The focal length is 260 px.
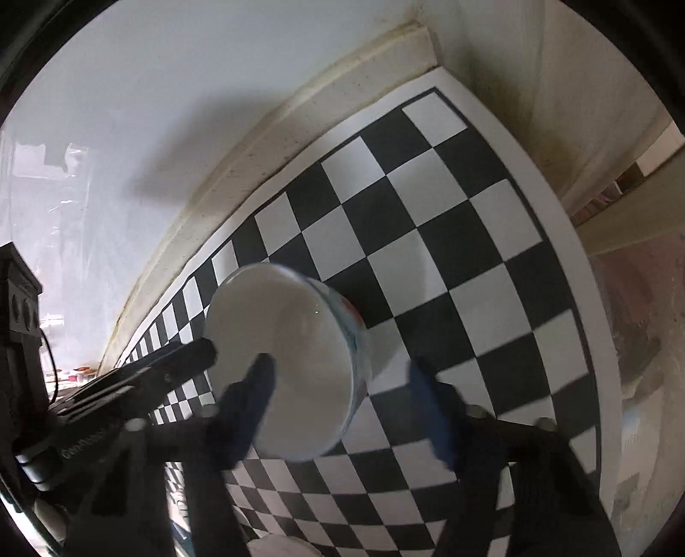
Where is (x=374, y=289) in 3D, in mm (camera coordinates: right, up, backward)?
(21, 1, -179)

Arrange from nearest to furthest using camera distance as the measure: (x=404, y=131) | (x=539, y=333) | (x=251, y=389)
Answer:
(x=251, y=389) → (x=539, y=333) → (x=404, y=131)

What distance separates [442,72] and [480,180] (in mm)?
106

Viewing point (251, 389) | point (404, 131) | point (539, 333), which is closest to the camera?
point (251, 389)

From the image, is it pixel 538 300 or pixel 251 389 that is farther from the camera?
pixel 538 300

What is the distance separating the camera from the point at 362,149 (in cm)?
18.1

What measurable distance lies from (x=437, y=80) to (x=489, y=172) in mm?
93

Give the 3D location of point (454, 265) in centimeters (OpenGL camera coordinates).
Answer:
(6.9, 1.5, -15.4)

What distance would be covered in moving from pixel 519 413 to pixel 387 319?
11.3cm

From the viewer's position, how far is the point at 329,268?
0.194 metres

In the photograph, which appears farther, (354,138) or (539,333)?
(354,138)

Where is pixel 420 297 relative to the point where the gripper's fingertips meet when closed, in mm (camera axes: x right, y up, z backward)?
(48, 32, -35)

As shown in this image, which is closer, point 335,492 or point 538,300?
point 538,300

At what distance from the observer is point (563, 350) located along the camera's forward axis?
0.386ft

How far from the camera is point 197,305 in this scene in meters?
0.274

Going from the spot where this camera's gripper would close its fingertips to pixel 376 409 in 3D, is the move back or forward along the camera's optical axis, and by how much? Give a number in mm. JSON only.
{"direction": "forward", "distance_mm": 49}

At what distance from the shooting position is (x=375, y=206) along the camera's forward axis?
7.01 inches

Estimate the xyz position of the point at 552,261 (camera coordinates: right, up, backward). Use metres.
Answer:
(0.127, 0.018, -0.123)

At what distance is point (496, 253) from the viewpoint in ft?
0.462

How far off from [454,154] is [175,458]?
218 millimetres

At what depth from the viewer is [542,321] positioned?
0.414 ft

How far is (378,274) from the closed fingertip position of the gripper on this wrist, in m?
0.072

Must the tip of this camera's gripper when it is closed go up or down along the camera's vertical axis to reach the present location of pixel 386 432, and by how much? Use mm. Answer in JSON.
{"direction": "down", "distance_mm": 68}

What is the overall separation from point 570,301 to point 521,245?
4.8cm

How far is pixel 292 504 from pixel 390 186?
12.90 inches

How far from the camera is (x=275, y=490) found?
23.0cm

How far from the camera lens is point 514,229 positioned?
0.134 m
